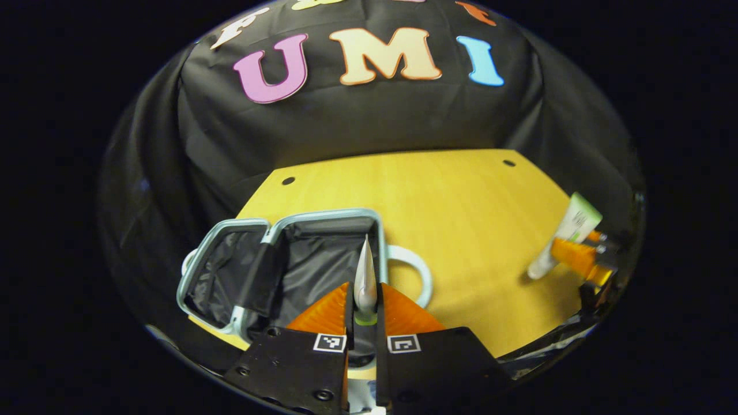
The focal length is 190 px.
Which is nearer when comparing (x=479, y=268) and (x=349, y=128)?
(x=479, y=268)

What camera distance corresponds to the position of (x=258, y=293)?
0.780 feet

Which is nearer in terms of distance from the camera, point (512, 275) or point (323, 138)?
point (512, 275)

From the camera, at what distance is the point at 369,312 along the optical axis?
0.354 feet

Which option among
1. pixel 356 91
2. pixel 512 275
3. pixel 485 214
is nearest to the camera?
pixel 512 275

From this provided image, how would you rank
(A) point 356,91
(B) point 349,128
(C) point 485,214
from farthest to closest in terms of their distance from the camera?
1. (B) point 349,128
2. (A) point 356,91
3. (C) point 485,214

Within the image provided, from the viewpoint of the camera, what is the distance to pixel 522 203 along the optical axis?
375mm

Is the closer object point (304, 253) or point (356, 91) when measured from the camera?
point (304, 253)

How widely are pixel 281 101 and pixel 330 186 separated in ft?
1.295

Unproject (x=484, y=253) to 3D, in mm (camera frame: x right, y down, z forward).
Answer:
(225, 91, 302)

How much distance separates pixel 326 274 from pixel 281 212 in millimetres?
284

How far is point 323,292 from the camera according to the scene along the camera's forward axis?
0.907 feet

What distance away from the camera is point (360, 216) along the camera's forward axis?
32.6cm

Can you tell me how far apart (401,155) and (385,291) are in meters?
0.612

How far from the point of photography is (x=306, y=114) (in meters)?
0.527

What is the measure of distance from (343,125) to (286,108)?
0.219 meters

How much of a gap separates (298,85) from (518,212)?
76.8 cm

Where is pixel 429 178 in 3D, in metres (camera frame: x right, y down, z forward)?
(0.179, -0.112, 0.514)

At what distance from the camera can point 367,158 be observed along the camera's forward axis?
2.166 ft

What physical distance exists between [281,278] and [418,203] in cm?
36.1

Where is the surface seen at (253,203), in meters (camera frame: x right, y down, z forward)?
(-0.399, -0.035, 0.555)

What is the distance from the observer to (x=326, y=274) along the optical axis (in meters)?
0.303

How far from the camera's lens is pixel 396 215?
0.418m
